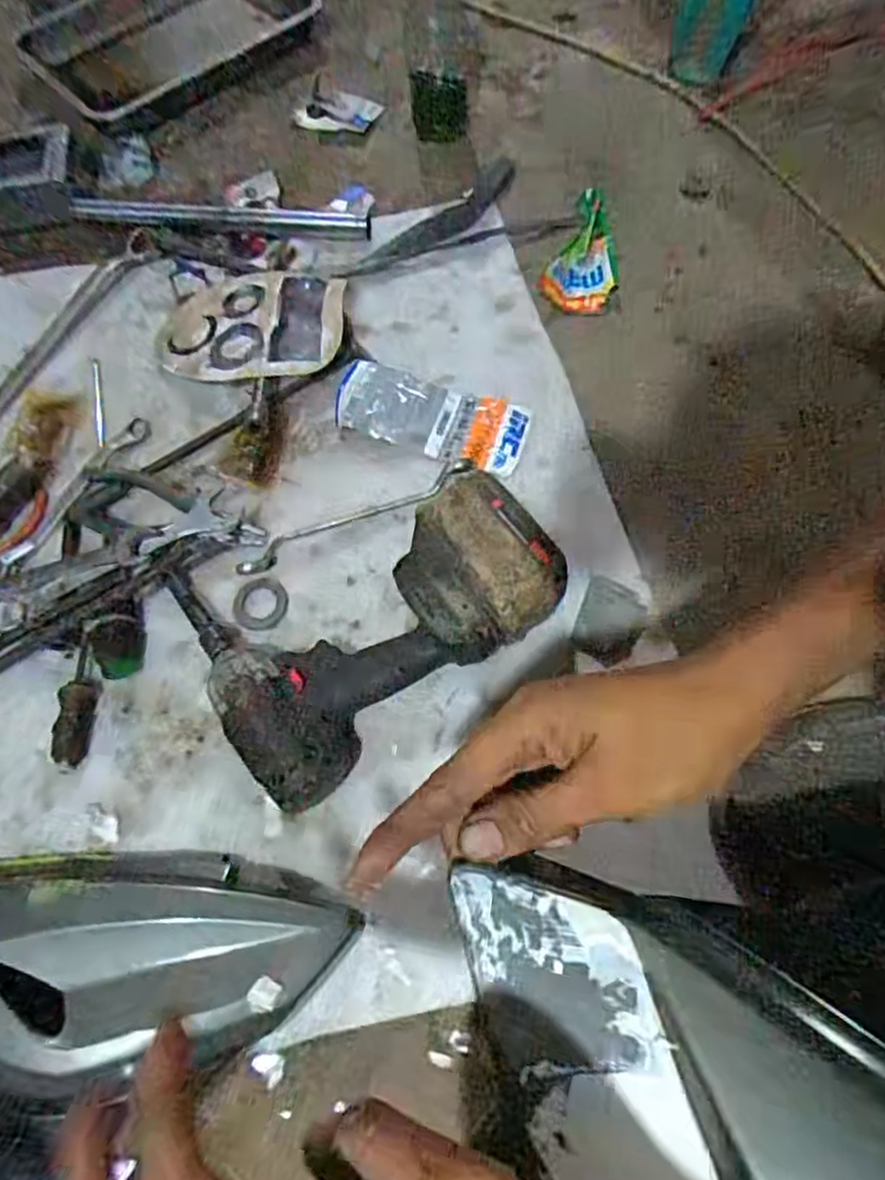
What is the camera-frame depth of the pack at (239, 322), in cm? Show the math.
Opposite edges: (159, 336), (345, 319)
True size across the line of sight ≈ 18.3 cm
Apparent size = sqrt((345 - 159)^2 + (336 - 319)^2) = 187 px
Focal length ≈ 670 px
Depth = focal length * true size / apparent size = 670 * 18.3 / 187 = 65.6 cm
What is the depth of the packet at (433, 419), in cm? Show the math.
Opposite edges: (336, 390), (524, 447)
True size across the line of sight ≈ 18.0 cm
Apparent size = sqrt((524 - 336)^2 + (447 - 390)^2) = 196 px
Depth = focal length * true size / apparent size = 670 * 18.0 / 196 = 61.5 cm
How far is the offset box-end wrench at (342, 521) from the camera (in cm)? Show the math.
Opposite edges: (236, 569), (473, 464)
True size across the line of sight ≈ 21.7 cm
Apparent size = sqrt((473 - 236)^2 + (569 - 464)^2) = 259 px
Depth = focal length * true size / apparent size = 670 * 21.7 / 259 = 56.1 cm
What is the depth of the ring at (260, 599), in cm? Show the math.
Opposite edges: (232, 604), (288, 604)
True size across the line of sight ≈ 4.7 cm
Apparent size = 288 - 232 = 56 px
Depth = focal length * true size / apparent size = 670 * 4.7 / 56 = 56.2 cm
